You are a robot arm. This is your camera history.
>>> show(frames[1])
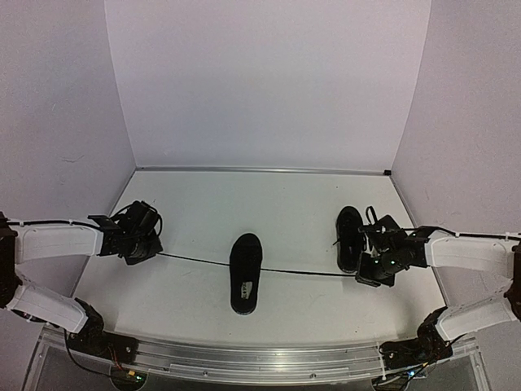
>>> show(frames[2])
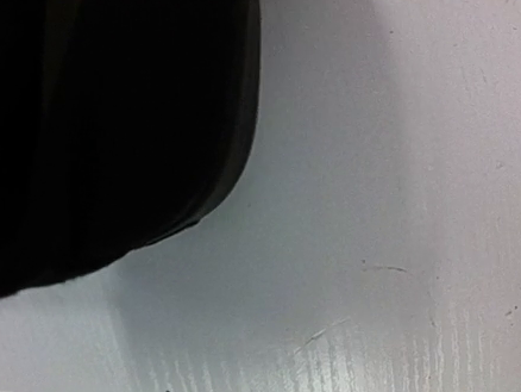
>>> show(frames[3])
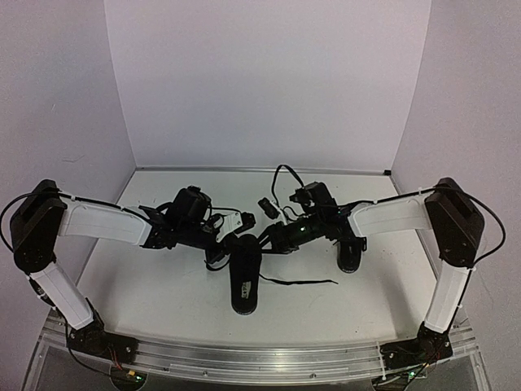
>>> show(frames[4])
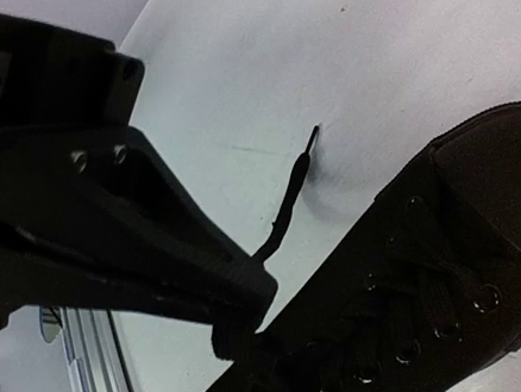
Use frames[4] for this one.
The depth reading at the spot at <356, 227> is 7 inches.
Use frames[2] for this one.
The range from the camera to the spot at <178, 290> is 5 inches.
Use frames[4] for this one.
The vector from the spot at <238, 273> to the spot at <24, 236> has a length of 2 inches.
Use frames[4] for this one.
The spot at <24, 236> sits 4 inches from the camera.
